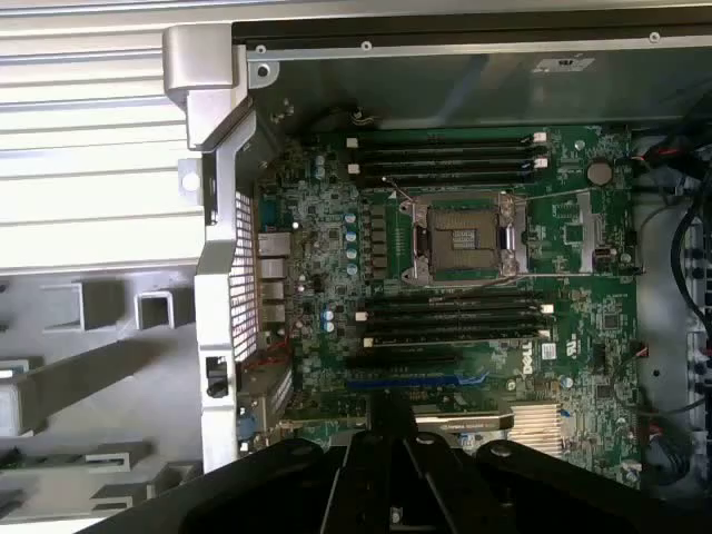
Q1. Find the distance between the open cpu socket @ (467, 239) and the camera.
A1. It's about 0.355 m away.

Q2. the camera and the motherboard @ (579, 367) more than 0.8 m apart?
A2. no

Q3. What's the range from the camera to the spot at (416, 442)?
A3. Around 0.107 m.

Q4. Checking: how far is the open cpu socket @ (467, 239) from the motherboard @ (579, 367)?
A4. approx 0.142 m

